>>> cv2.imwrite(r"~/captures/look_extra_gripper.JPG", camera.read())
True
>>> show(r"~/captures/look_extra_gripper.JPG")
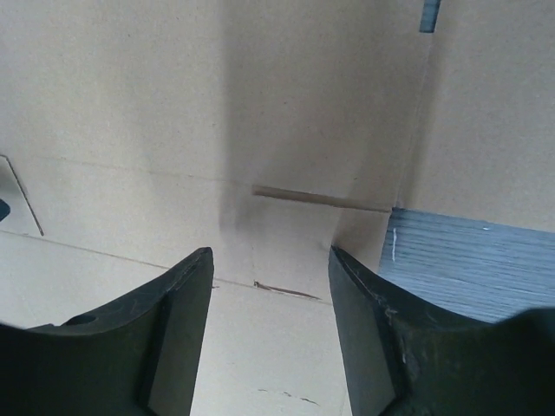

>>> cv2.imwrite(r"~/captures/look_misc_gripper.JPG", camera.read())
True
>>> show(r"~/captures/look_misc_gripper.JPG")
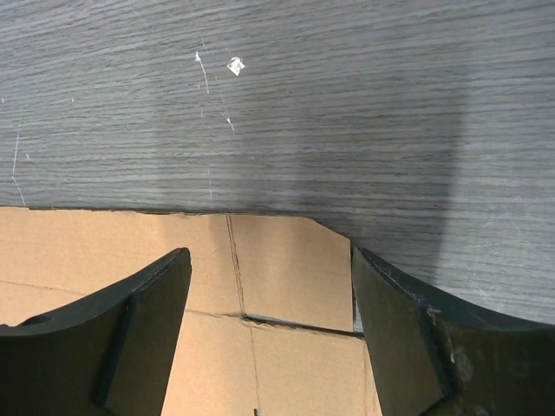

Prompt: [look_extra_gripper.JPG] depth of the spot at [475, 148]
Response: 0.110 meters

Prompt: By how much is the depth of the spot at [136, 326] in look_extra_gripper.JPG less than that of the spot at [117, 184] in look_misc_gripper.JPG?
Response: 0.118 meters

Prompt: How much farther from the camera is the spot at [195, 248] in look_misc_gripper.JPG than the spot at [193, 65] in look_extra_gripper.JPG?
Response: 0.055 meters

